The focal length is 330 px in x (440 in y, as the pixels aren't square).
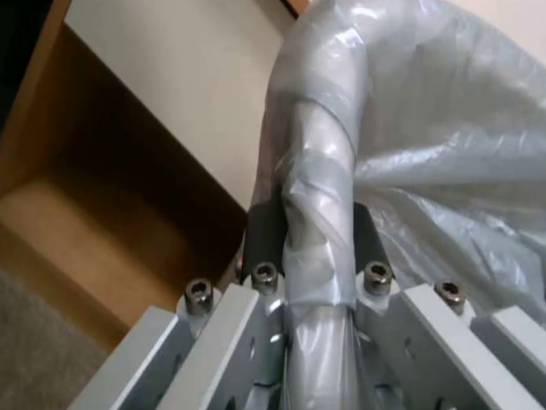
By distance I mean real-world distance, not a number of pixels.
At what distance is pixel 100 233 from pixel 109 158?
137mm

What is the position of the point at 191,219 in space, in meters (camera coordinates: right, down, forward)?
(-0.159, 0.021, 0.639)

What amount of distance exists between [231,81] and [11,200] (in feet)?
1.04

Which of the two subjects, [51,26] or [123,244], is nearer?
[51,26]

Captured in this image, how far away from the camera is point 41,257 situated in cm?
40.3

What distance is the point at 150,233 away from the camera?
1.784ft

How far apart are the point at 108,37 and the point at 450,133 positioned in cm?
29.8

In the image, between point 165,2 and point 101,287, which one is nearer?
point 165,2

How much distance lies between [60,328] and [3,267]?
0.09 m

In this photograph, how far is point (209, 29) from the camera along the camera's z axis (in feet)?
0.97

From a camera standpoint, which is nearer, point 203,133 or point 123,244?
point 203,133

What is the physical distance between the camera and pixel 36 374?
0.39 m

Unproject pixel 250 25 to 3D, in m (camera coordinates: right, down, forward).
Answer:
(-0.020, -0.121, 0.291)

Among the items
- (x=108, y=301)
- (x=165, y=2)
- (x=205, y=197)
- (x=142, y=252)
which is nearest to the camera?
(x=165, y=2)

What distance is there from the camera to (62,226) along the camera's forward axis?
17.24 inches

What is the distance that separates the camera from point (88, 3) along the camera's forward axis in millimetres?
292

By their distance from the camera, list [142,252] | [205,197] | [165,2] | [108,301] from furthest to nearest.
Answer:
[205,197]
[142,252]
[108,301]
[165,2]

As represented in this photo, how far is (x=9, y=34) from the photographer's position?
0.48m

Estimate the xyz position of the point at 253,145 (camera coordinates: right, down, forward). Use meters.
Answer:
(-0.019, -0.045, 0.330)

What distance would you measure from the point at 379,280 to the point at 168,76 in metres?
0.28

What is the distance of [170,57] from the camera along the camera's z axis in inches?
12.01

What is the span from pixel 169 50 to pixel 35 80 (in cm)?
14.3

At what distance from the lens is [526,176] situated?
0.485 ft
